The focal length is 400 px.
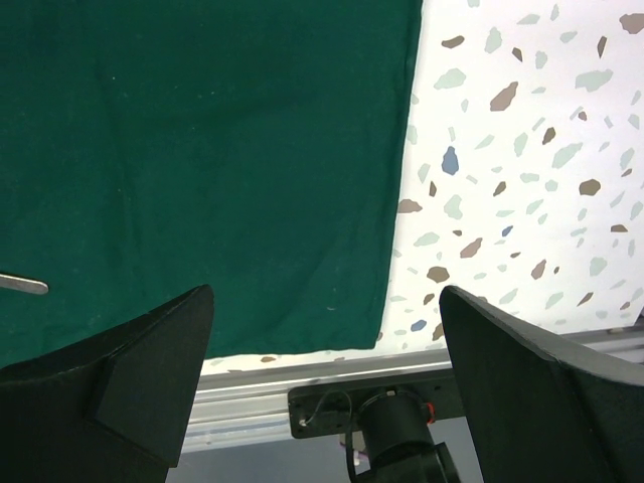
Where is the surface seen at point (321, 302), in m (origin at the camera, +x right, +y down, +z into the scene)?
(-0.007, 0.045, 0.328)

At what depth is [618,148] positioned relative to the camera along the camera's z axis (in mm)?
295

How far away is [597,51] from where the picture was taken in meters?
0.26

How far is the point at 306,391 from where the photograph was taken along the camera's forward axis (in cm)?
38.3

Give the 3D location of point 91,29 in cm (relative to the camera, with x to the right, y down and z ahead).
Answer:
(-12.7, -11.6, 20.8)

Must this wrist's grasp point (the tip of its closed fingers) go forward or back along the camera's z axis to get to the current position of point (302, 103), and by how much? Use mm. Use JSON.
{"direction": "forward", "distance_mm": 95}

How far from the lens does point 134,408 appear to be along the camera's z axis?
90 mm

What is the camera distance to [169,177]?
0.839 ft

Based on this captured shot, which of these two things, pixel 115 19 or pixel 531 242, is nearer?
pixel 115 19

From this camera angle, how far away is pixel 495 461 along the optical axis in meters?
0.10

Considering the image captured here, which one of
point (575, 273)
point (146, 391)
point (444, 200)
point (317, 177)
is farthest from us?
point (575, 273)

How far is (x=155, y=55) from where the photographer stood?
219 mm

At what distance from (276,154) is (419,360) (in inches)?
9.77

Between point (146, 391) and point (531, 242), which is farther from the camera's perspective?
point (531, 242)

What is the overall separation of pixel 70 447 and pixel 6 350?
0.32 metres

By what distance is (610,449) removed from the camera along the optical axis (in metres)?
0.06

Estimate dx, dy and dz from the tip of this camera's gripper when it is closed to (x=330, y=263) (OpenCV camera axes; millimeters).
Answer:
(2, -6, 160)

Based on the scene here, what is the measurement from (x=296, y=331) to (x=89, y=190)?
18.9cm

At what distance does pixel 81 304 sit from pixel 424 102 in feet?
0.94

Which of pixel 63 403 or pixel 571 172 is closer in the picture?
pixel 63 403

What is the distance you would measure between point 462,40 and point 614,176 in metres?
0.17

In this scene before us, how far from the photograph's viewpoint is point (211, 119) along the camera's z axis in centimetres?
24.1

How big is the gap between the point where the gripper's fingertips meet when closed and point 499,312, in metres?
0.06

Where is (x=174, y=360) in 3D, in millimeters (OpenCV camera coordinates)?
(-44, 32, 112)

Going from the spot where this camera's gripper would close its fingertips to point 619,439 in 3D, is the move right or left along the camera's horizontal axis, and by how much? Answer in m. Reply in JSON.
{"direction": "right", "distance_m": 0.045}

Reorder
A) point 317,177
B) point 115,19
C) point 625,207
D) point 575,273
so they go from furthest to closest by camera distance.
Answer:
1. point 575,273
2. point 625,207
3. point 317,177
4. point 115,19

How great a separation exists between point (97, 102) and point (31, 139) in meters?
0.05
